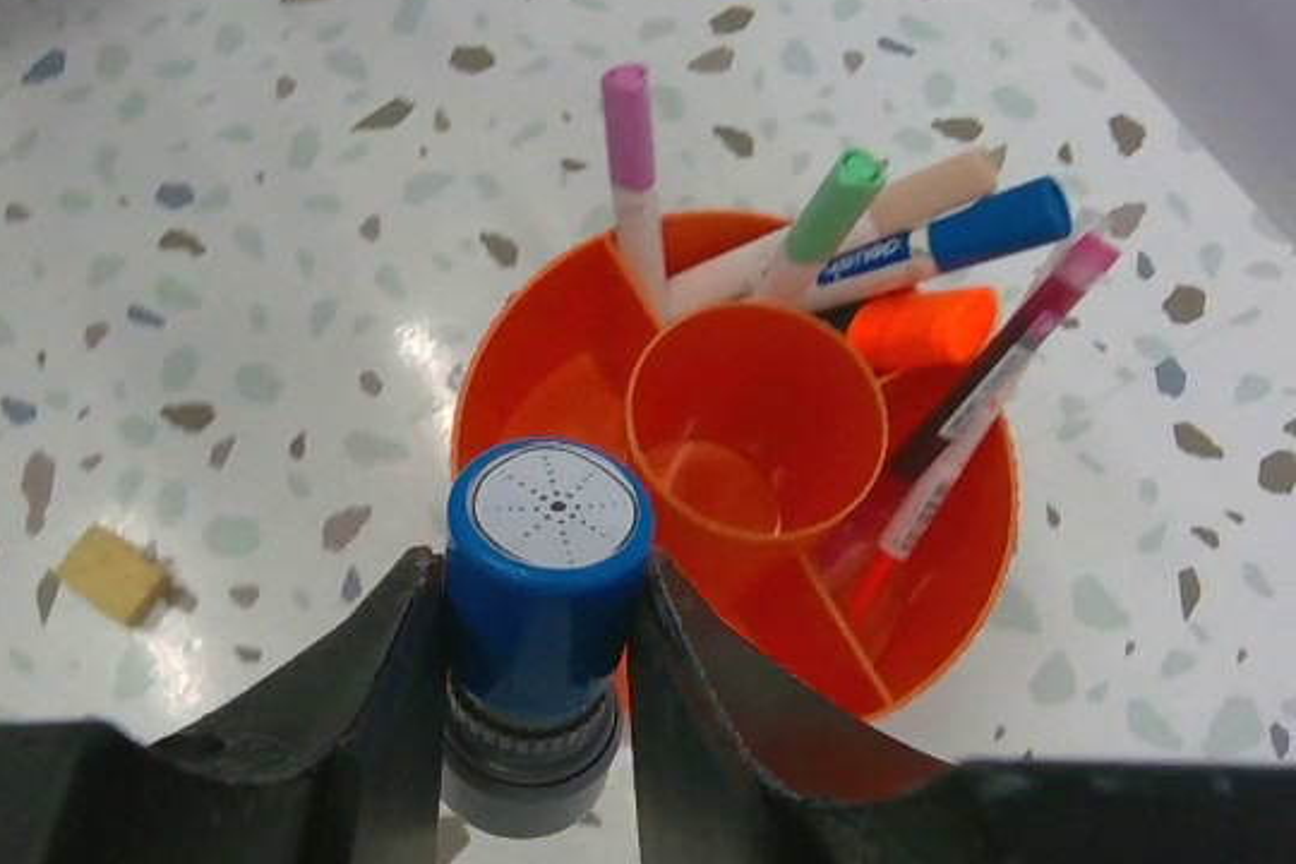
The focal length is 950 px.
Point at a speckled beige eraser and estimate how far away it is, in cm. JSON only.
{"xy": [104, 570], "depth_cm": 32.2}
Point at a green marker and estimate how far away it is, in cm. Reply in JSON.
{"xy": [819, 234], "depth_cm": 22.8}
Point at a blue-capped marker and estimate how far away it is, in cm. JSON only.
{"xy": [1026, 217], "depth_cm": 22.7}
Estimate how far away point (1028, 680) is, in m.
0.321
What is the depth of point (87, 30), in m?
0.403
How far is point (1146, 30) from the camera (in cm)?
40.6
